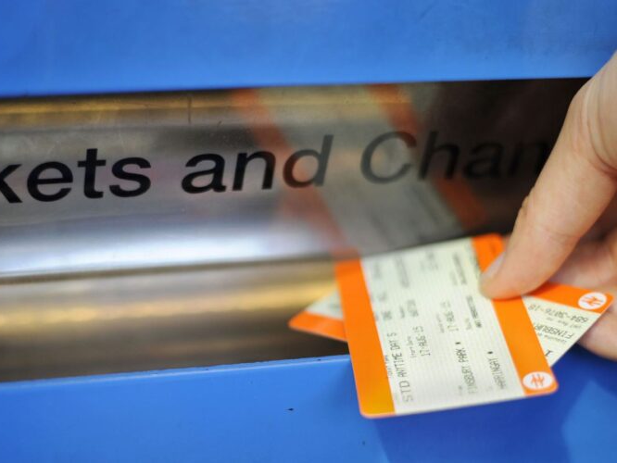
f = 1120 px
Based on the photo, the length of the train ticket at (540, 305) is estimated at 9 cm.
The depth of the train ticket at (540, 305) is 32 cm.
